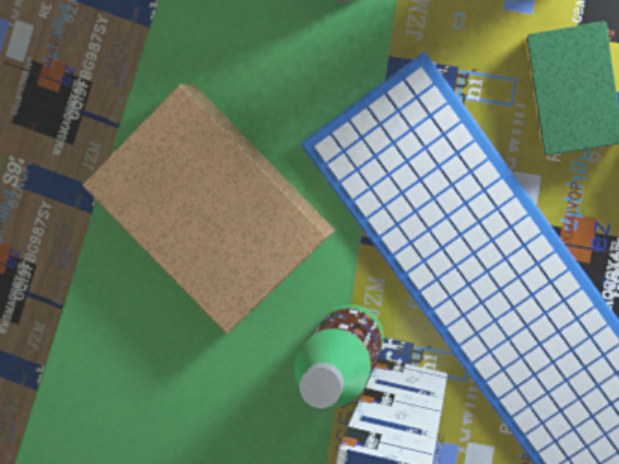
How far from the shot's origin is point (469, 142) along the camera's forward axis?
2.693 feet

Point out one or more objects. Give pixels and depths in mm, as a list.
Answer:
- keyboard (512, 303): 828 mm
- sponge (574, 88): 774 mm
- bottle (339, 356): 747 mm

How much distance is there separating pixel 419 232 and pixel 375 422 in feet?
0.62

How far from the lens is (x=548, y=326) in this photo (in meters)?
0.82

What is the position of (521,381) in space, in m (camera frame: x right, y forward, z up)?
(0.180, 0.839, -0.127)

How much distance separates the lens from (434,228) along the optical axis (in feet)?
2.73

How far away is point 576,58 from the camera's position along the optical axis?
2.528ft

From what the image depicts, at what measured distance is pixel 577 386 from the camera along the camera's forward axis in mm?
828

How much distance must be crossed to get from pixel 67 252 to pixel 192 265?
0.88m

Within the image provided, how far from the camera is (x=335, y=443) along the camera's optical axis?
89.0cm

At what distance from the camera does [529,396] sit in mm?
836

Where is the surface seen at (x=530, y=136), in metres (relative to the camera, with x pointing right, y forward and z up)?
(0.185, 0.824, 0.080)

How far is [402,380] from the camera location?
820 mm

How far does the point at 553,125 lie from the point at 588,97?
35 millimetres
